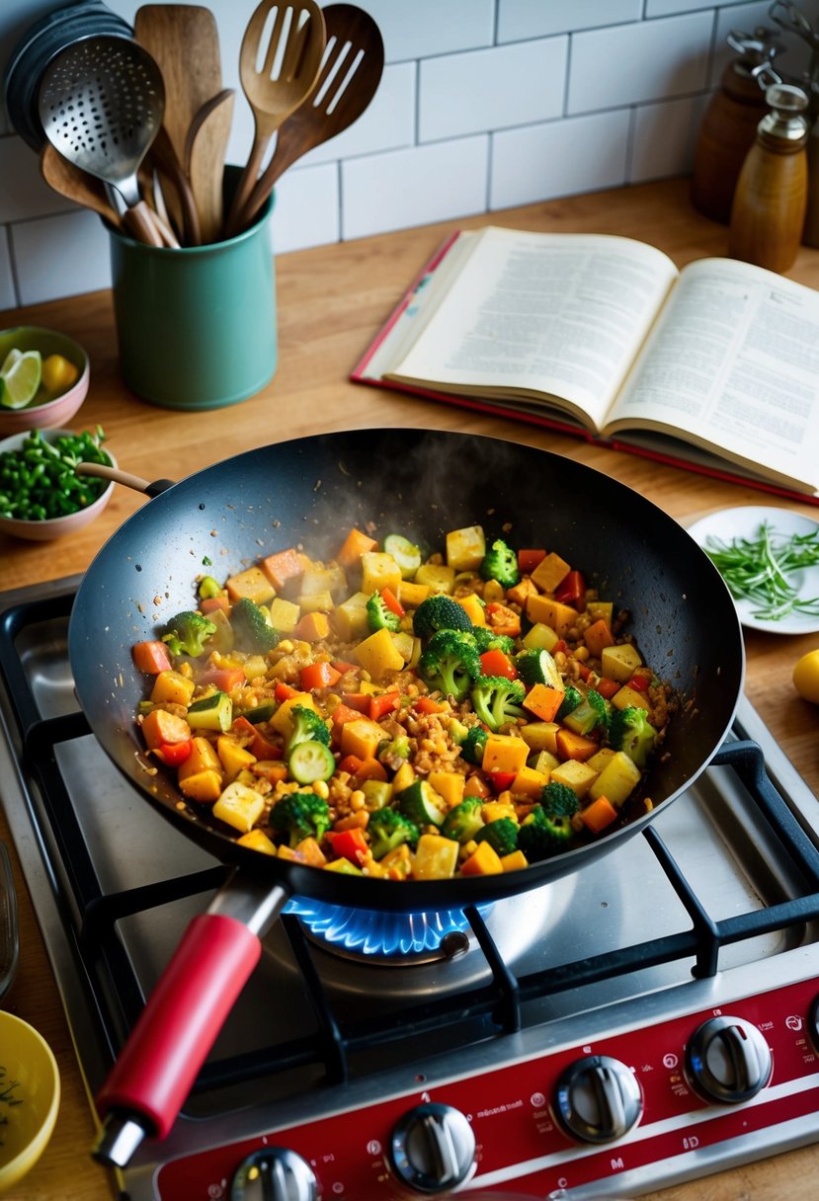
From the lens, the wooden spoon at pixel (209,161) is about 117 cm away.
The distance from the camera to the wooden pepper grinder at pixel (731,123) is 136 cm.
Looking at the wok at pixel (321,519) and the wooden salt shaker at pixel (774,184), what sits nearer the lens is the wok.
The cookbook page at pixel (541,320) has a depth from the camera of 127 cm.
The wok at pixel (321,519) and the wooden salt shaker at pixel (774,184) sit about 42 cm from each other.
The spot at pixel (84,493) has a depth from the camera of 115 cm.
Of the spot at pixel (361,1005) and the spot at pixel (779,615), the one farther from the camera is the spot at pixel (779,615).
